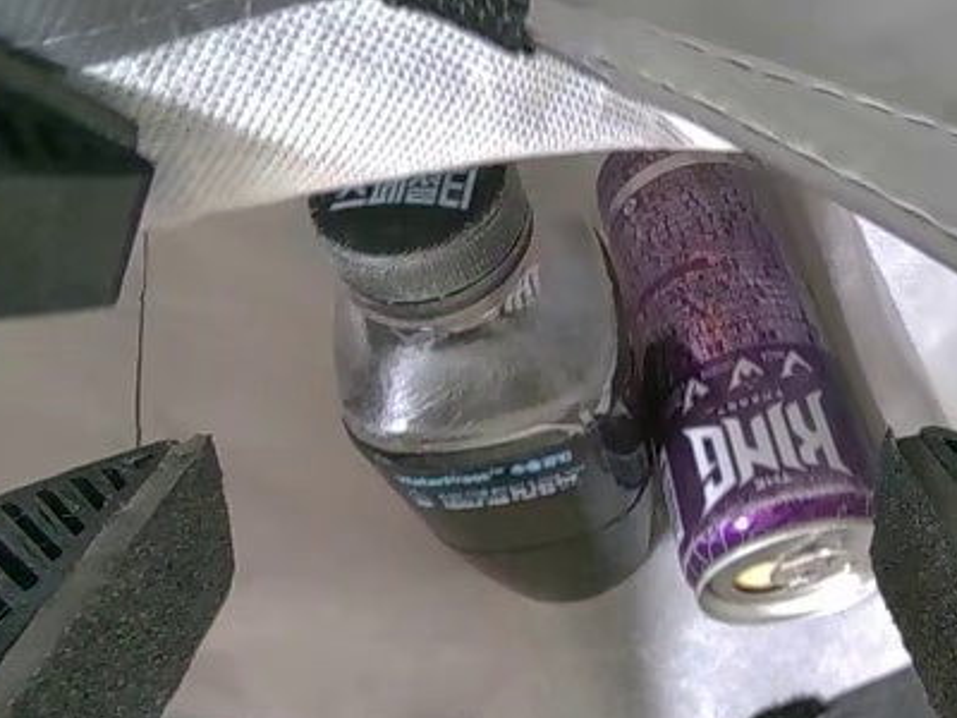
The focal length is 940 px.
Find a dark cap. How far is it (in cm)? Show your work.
Pixel: (417, 238)
Edges: (339, 261), (530, 227)
Apparent size = √((530 - 339)² + (261 - 227)²) = 194 px
Physical size ≈ 3.9 cm
Distance from the camera = focal length × physical size / apparent size = 940 × 3.9 / 194 = 18.9 cm
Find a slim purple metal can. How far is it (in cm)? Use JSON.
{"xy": [747, 374], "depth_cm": 24.6}
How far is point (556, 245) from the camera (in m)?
0.214
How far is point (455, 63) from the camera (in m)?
0.108
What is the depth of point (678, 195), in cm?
28.1
